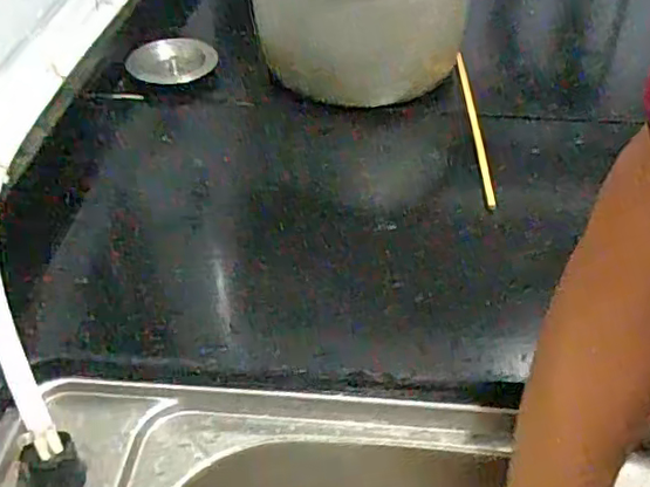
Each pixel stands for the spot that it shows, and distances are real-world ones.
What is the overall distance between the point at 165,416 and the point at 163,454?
0.97 inches

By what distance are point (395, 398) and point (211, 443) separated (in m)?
0.119

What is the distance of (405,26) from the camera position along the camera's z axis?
596 millimetres

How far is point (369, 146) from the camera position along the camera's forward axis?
0.670 metres

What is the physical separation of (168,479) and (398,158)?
0.384 meters

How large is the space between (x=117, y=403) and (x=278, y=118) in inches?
12.08

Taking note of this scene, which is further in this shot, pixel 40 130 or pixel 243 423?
pixel 40 130

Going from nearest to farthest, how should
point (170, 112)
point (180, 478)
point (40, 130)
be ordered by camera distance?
point (180, 478), point (40, 130), point (170, 112)

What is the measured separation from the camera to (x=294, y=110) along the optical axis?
0.641m

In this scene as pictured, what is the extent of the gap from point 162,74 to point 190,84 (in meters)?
0.038

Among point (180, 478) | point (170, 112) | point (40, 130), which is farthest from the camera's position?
point (170, 112)

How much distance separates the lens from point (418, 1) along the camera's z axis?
571mm

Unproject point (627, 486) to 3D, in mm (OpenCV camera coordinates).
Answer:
(184, 148, 414)

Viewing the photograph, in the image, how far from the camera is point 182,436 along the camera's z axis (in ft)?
1.434

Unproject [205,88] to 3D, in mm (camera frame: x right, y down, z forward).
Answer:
(-110, -144, 648)

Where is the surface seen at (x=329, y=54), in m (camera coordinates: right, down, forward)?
(0.004, -0.165, 0.604)

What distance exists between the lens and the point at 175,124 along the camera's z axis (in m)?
0.654

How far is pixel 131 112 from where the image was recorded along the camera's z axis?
64.5 centimetres

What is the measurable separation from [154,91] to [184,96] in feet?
0.098

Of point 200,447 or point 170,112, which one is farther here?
point 170,112

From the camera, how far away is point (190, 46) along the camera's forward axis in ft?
2.248

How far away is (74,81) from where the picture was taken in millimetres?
602
